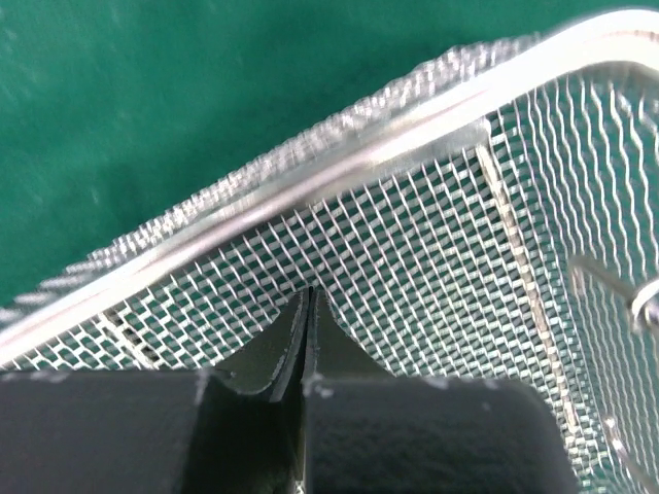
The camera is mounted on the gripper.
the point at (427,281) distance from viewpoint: 6.3 inches
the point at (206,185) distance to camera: 5.2 inches
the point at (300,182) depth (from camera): 3.2 inches
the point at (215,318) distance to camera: 6.1 inches
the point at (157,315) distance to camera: 5.9 inches
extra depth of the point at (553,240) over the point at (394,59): 1.2 inches
